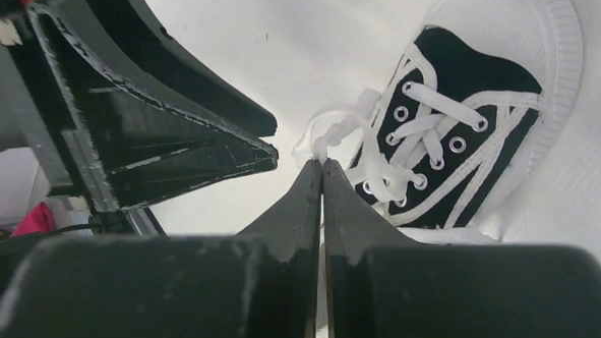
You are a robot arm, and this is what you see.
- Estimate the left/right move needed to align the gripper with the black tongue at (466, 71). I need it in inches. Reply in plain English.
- The side-to-side move that centers the gripper on the black tongue at (466, 71) is 3.0 inches right.
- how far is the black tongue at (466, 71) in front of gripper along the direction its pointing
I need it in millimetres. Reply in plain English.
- The forward offset of the black tongue at (466, 71) from the gripper's fingertips along the gripper's axis is 77 millimetres.
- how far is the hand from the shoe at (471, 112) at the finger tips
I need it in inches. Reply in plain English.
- Measured at the fingertips, my distance to the shoe at (471, 112) is 3.9 inches.
